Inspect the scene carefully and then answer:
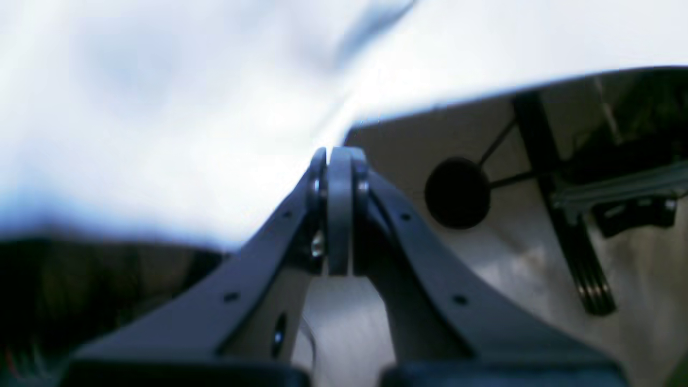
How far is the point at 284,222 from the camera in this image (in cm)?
8.2

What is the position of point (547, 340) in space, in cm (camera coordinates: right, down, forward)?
(3.4, 2.5, 4.9)

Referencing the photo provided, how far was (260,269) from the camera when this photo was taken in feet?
0.215

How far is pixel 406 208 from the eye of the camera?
3.44 inches

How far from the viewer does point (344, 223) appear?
0.302 ft

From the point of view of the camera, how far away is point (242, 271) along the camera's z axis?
64 millimetres

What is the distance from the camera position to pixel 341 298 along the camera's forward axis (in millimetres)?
842

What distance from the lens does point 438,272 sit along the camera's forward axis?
6.3 cm

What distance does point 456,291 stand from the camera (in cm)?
5.8

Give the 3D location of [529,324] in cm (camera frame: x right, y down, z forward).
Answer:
(3.3, 2.3, 5.2)

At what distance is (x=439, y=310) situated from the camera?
0.054 m
